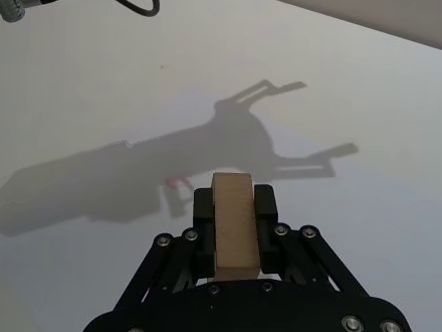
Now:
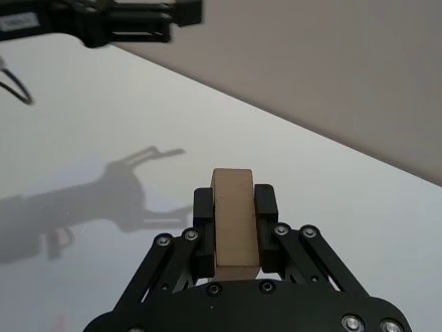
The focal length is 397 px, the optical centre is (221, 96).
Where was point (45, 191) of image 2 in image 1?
[151, 137]
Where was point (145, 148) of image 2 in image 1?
[257, 83]
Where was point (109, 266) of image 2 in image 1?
hidden
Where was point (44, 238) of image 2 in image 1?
[162, 192]
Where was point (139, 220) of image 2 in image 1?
[270, 168]
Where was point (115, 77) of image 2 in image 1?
[201, 7]
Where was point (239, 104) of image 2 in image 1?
[357, 27]
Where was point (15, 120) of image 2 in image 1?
[101, 59]
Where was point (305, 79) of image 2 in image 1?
out of view
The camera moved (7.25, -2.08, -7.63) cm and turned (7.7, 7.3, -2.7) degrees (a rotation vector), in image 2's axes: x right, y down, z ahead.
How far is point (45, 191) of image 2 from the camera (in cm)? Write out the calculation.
Same point in image 1: (151, 137)
Lens distortion: small
Without the rotation = (151, 137) rotated by (-7.7, -7.3, 2.7) degrees = (92, 190)
Disparity in x = 92 - 45 = 47 px
Pixels from centre = 92 - 221 = -129 px
Depth = (focal length × move right - pixels from centre × move ahead) / disparity = (397 × 7.25 - (-129) × (-7.63)) / 47 = (2878.25 - 984.27) / 47 = 1893.98 / 47 = 40.3 cm
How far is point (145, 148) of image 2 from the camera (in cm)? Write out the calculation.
Same point in image 1: (257, 83)
Lens distortion: small
Without the rotation = (257, 83) rotated by (-7.7, -7.3, 2.7) degrees = (206, 137)
Disparity in x = 206 - 145 = 61 px
Pixels from centre = 206 - 221 = -15 px
Depth = (focal length × move right - pixels from centre × move ahead) / disparity = (397 × 7.25 - (-15) × (-7.63)) / 61 = (2878.25 - 114.45) / 61 = 2763.8 / 61 = 45.3 cm
